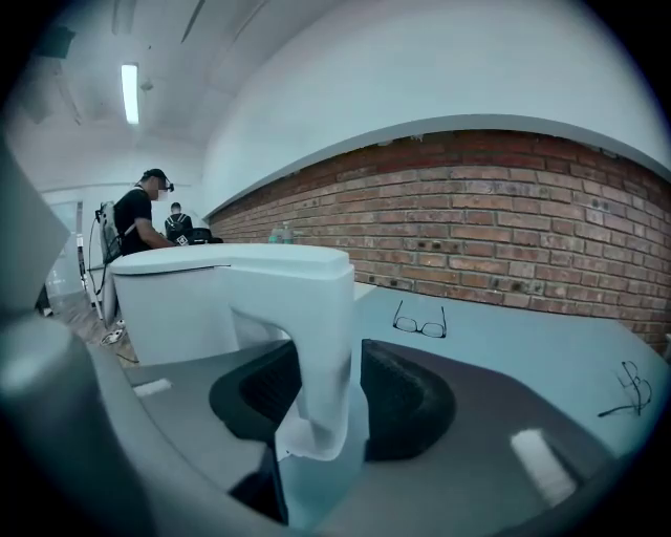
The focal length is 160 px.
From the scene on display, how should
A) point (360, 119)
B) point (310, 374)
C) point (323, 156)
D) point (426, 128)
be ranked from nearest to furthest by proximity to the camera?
point (310, 374), point (426, 128), point (360, 119), point (323, 156)

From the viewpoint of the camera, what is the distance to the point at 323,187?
87.2cm

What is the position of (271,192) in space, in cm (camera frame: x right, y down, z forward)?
(-52.3, -58.0, 119.8)

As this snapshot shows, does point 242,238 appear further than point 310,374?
Yes

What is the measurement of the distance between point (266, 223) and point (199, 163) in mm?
2873

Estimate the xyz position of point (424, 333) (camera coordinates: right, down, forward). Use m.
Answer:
(0.236, 0.185, 0.361)

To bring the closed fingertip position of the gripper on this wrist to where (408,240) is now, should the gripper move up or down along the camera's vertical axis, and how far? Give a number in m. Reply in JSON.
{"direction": "up", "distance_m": 0.146}

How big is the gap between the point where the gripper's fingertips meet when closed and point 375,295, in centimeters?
56.3

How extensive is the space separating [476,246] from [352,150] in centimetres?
70.5

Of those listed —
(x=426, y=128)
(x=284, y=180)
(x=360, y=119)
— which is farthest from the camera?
(x=284, y=180)

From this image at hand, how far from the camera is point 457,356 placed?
26.0 centimetres

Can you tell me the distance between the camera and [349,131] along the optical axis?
1.937 ft

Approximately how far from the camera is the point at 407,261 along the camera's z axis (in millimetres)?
646

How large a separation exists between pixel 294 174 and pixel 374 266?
84.2 cm

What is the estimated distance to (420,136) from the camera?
522 millimetres

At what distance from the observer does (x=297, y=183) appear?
3.285ft

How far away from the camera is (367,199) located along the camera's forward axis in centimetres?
72.3

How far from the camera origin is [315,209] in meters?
0.931

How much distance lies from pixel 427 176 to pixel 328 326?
2.369ft

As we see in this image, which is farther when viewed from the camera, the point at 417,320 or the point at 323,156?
the point at 323,156

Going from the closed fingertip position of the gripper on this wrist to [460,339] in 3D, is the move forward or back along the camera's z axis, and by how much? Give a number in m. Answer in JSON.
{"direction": "forward", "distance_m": 0.205}

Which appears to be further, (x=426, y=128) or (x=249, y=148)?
(x=249, y=148)

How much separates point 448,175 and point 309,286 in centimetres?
72.3

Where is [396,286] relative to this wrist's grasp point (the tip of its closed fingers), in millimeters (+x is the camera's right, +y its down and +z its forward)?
(293, 59, 580)

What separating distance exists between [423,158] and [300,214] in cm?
76.8

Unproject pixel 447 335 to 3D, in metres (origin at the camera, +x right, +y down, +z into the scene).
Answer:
(0.294, 0.190, 0.338)

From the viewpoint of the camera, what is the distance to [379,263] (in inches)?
28.65
